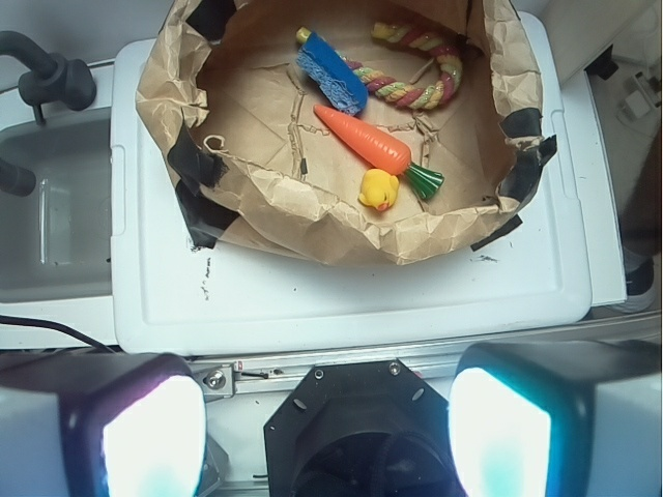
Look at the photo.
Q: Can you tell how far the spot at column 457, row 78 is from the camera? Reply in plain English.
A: 274mm or so.
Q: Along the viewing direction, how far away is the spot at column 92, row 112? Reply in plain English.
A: 319mm, roughly.
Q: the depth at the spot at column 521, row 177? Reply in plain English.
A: Roughly 188mm from the viewpoint.
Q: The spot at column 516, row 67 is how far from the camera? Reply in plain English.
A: 198mm.
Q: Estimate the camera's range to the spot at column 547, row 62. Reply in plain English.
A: It's roughly 290mm from the lens.
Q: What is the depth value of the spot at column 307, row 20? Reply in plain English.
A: Roughly 287mm.
